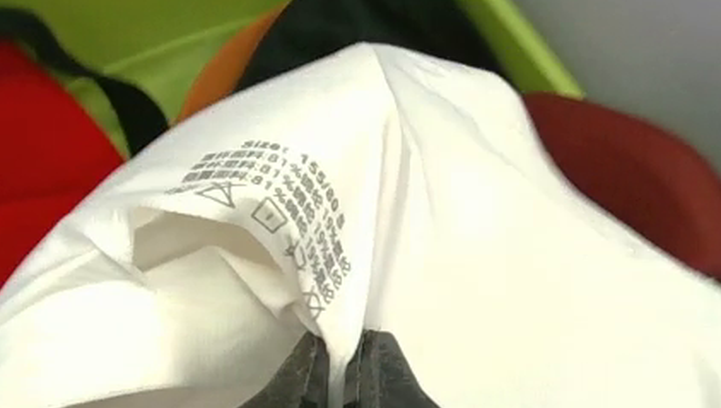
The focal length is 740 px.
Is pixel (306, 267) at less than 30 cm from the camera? Yes.
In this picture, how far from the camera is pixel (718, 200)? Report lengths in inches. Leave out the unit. 9.1
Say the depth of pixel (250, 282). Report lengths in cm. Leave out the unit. 13.5
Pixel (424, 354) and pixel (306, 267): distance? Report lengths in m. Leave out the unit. 0.031
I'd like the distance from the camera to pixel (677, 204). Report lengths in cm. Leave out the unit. 22.6
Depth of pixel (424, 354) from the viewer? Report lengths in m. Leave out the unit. 0.141
